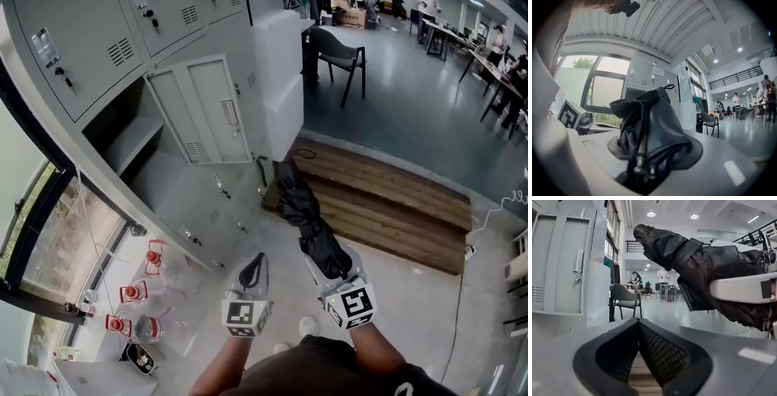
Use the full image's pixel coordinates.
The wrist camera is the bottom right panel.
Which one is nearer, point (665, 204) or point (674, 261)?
point (674, 261)

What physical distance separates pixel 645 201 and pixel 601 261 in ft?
15.624

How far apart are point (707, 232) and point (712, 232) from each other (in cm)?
36.6

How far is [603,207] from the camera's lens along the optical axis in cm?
190.6

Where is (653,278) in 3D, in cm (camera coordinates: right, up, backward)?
(-4.9, 101.4, -595.1)

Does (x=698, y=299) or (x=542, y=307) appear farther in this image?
(x=542, y=307)

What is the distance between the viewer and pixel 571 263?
36.6cm

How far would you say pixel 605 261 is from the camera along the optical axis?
7.412 feet

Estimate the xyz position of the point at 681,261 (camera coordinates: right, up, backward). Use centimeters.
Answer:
(4.2, 5.5, -16.7)

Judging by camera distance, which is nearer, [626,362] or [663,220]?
[626,362]

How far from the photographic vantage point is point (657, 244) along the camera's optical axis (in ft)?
0.579

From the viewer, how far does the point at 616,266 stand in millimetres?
2851

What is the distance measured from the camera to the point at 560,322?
0.545 meters

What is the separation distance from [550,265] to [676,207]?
19.434 feet

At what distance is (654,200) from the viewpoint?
3937 mm

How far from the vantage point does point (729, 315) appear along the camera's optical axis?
154 mm

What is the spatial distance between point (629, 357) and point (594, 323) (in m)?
1.024
